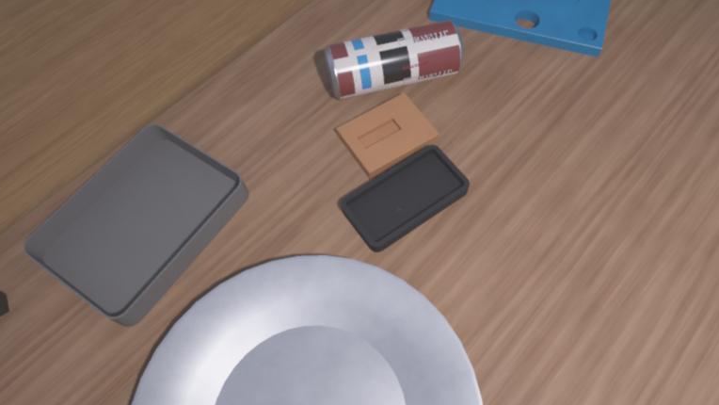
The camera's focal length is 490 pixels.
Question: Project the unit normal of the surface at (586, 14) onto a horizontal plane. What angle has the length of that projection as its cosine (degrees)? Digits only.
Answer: 90

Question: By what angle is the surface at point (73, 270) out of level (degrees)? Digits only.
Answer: 0

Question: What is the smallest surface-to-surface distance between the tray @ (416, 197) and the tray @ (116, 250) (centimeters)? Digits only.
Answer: 9

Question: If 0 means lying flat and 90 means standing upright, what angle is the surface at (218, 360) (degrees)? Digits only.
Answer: 17

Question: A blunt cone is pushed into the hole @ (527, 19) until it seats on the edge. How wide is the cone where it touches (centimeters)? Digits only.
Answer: 3

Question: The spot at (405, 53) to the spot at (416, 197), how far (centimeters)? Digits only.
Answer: 14

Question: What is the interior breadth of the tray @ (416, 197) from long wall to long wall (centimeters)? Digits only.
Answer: 5

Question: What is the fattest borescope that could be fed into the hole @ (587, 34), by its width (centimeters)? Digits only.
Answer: 2

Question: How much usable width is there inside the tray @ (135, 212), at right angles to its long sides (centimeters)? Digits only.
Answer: 12

